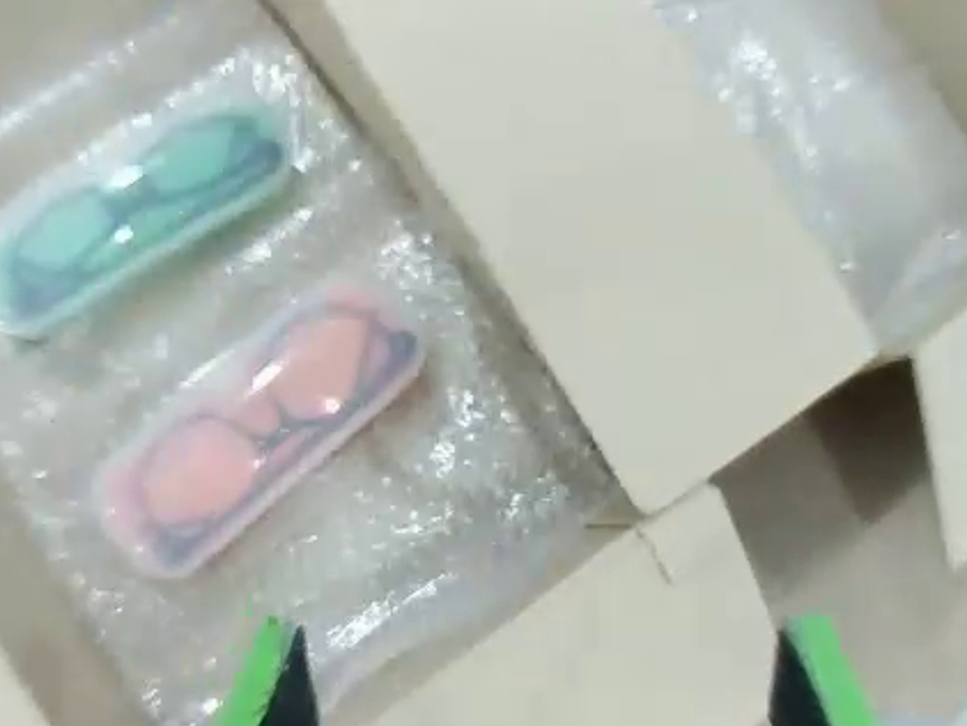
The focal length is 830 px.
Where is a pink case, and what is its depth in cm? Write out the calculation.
Pixel: (276, 400)
Endpoints: (117, 542), (386, 309)
Size in pixels = √((386 - 117)² + (542 - 309)²) = 356 px
Physical size ≈ 16.9 cm
Distance from the camera = focal length · physical size / size in pixels = 830 · 16.9 / 356 = 39.4 cm
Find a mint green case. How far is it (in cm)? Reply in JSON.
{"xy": [67, 251], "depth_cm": 36.8}
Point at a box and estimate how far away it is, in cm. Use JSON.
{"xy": [630, 672], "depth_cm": 31.5}
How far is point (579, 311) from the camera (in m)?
0.323
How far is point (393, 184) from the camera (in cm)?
40.6
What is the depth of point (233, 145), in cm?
38.5
